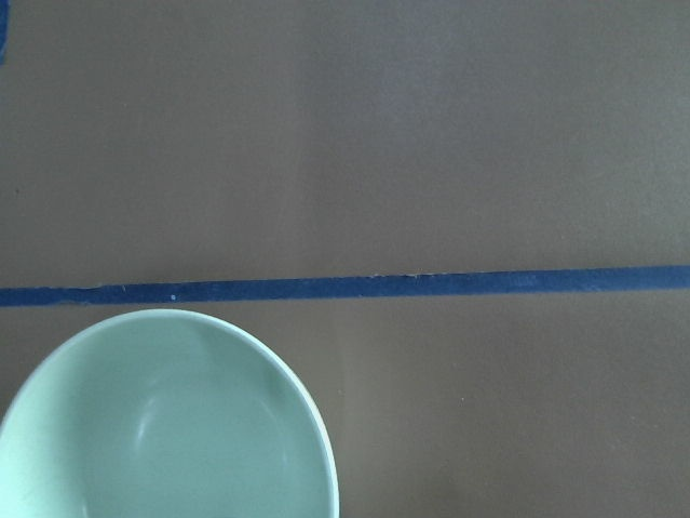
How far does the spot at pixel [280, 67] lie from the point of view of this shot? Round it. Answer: Somewhere near 25 centimetres.
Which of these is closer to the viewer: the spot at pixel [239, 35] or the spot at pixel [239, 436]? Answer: The nearer one is the spot at pixel [239, 436].
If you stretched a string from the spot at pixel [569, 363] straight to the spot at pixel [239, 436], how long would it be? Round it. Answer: Around 15 centimetres, point to point.
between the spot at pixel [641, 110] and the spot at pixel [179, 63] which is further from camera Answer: The spot at pixel [179, 63] lies farther out.
